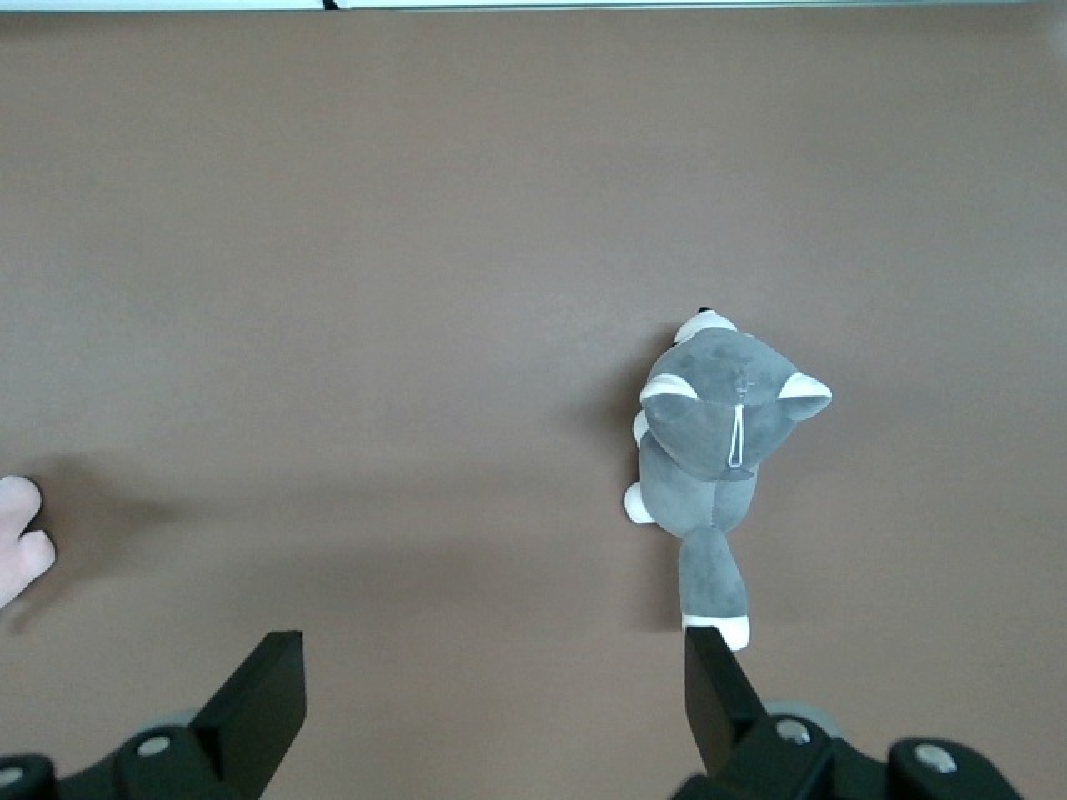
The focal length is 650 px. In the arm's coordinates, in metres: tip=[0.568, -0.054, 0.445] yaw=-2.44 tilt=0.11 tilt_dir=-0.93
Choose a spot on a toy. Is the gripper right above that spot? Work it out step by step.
Toy: at (724, 399)
Going straight down, the gripper lands at: (519, 462)
Offset right in the picture ≈ 0.152 m
Offset up in the picture ≈ 0.059 m
Picture right, in the arm's axes = (cos(yaw), sin(yaw)) = (cos(-2.44), sin(-2.44)) = (-0.764, -0.645)
Picture up, in the arm's axes = (-sin(yaw), cos(yaw)) = (0.645, -0.764)
Move = offset right × picture right + offset up × picture up = 0.152 × (-0.764, -0.645) + 0.059 × (0.645, -0.764) = (-0.078, -0.143) m
Goal = tip + move = (0.568, -0.054) + (-0.078, -0.143) = (0.490, -0.197) m
Distance to move = √((-0.078)² + (-0.143)²) = 0.163 m
Lined up (within 0.02 m)? 0.163 ≥ 0.02, so no
